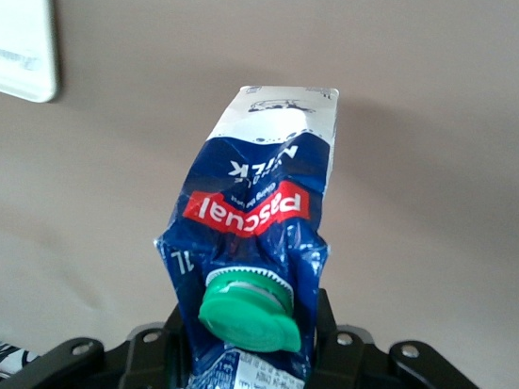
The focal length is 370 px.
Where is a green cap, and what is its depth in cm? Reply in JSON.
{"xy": [247, 308], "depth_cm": 11.2}
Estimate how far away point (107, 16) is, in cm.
40.7
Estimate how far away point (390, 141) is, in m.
0.393
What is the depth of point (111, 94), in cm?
45.1
